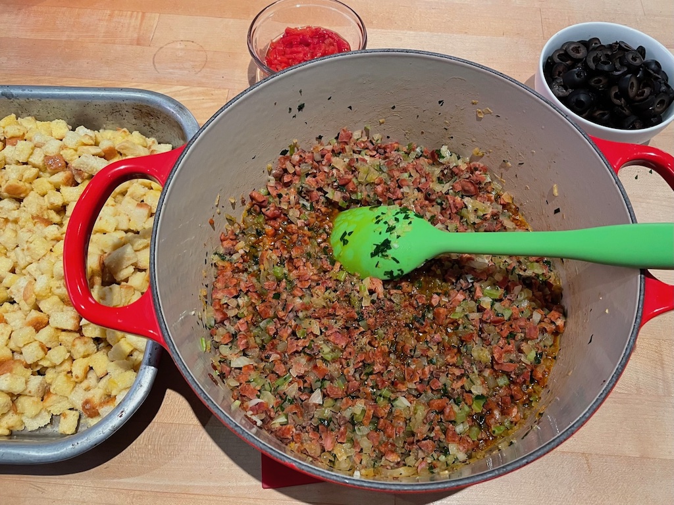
Q1. i need the depth for the pot handle @ (x=82, y=233)
In inches, please.
A1. The pot handle @ (x=82, y=233) sits about 13.0 inches away.

Q2. camera distance: the chopped red pepper less than the cooked sausage mixture? (yes/no)
A2. No.

Q3. What is the depth value of the point at (x=373, y=269) in inches?
A3. Somewhere near 16.5 inches.

